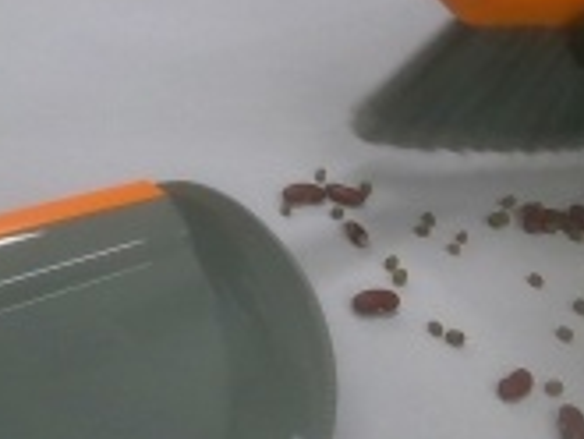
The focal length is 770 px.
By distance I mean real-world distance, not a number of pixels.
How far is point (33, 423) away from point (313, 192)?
0.138m

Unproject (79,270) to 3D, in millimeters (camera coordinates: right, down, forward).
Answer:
(-65, 16, 230)

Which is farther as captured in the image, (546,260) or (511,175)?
(511,175)

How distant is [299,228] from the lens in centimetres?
27.5

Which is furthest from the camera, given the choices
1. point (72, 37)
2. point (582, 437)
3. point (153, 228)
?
point (72, 37)

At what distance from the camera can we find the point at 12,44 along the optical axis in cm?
33.3

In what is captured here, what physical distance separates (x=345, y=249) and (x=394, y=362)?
51mm

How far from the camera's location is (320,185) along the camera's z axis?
290 mm

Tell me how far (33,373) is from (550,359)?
0.159 meters

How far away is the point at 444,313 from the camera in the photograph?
0.255 metres

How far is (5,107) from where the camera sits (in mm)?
294

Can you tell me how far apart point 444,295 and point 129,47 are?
0.188 m

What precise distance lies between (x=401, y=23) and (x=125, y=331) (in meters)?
0.284

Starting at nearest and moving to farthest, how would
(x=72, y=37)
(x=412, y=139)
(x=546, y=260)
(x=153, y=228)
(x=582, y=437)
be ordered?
(x=582, y=437) → (x=153, y=228) → (x=546, y=260) → (x=412, y=139) → (x=72, y=37)

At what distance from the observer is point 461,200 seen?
1.017ft

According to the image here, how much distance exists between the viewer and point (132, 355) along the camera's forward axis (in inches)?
8.30

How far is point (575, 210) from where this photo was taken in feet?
1.049

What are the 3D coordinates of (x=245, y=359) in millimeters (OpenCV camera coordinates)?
(-14, 40, 219)

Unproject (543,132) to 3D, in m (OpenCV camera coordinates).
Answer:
(0.102, -0.035, 0.327)

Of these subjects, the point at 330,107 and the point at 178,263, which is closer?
the point at 178,263

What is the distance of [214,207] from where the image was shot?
0.246m

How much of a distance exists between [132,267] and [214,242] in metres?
0.027

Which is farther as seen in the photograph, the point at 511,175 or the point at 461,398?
the point at 511,175
